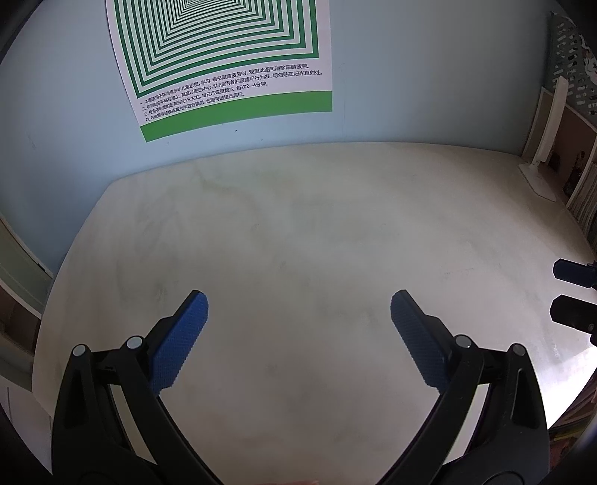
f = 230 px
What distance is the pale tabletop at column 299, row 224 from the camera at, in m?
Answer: 0.350 m
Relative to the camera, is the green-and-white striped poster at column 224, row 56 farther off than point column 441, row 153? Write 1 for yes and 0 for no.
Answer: 0
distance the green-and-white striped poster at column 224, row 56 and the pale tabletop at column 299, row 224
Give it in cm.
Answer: 38.6 cm
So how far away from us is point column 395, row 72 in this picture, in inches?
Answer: 15.0 in
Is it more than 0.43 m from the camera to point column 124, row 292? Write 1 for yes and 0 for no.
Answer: 0
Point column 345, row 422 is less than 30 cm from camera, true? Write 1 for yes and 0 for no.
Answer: 1
